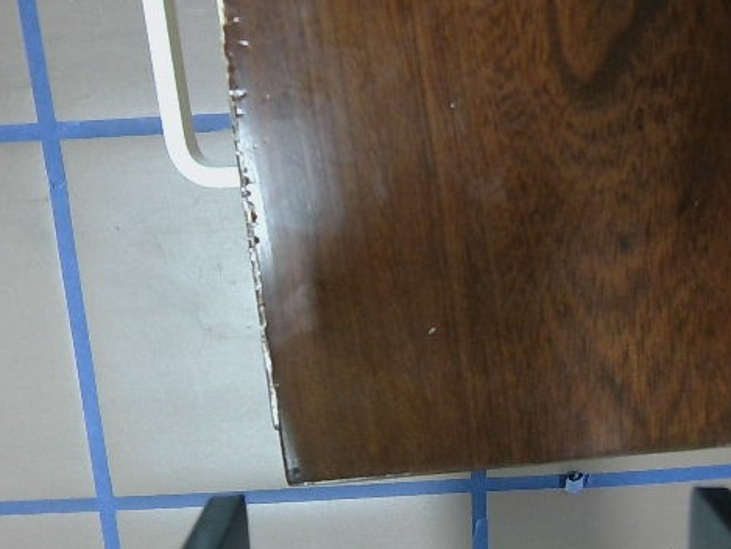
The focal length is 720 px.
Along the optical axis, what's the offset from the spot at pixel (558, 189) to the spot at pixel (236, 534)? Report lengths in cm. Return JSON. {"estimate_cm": -7.3}
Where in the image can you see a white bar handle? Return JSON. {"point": [158, 27]}
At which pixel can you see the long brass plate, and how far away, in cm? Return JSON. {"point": null, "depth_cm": null}
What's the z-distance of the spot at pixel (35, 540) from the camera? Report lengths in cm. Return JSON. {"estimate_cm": 49.4}
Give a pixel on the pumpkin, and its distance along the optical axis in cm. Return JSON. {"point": null, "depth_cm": null}
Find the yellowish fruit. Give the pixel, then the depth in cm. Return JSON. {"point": null, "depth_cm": null}
